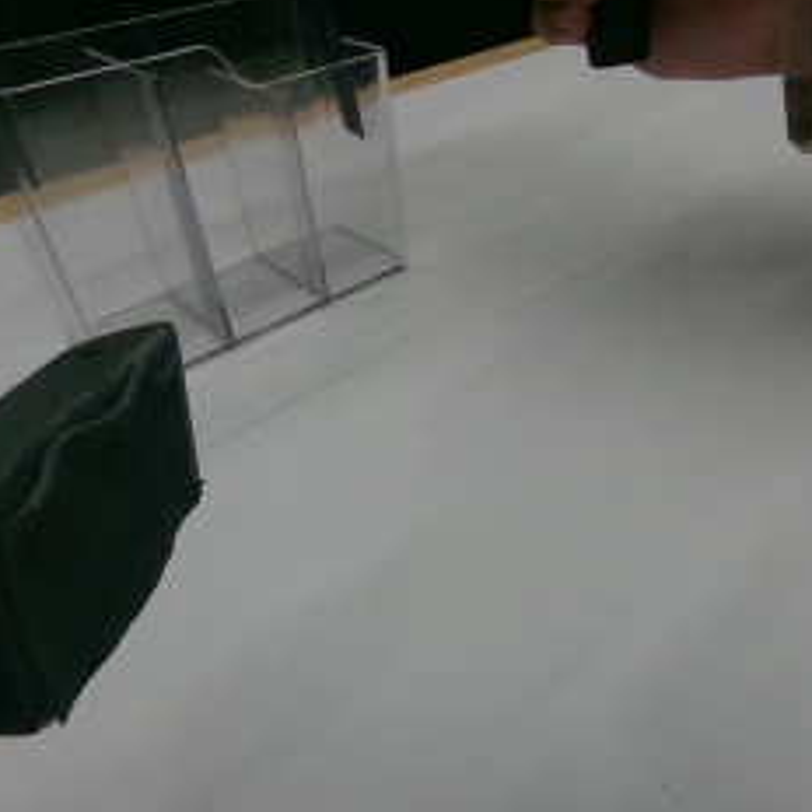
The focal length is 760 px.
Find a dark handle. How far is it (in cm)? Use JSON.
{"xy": [631, 50], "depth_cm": 28.4}
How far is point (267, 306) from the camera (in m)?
0.28
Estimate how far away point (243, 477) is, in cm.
21.9
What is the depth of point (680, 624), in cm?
17.2
